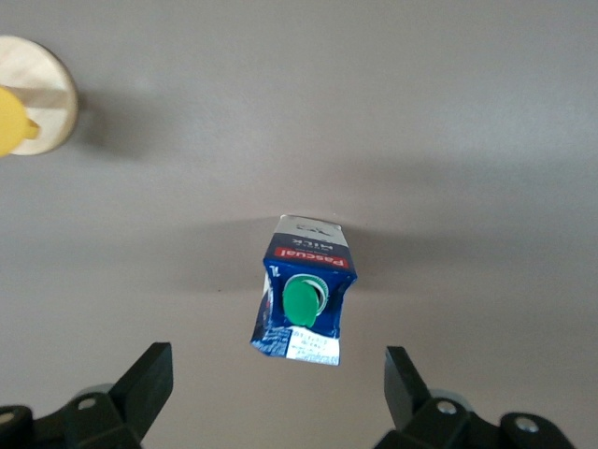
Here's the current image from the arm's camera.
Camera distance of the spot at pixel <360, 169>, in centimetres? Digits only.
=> 43.1
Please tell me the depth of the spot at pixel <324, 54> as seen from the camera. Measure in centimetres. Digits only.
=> 40.6
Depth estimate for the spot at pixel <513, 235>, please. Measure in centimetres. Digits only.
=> 44.4
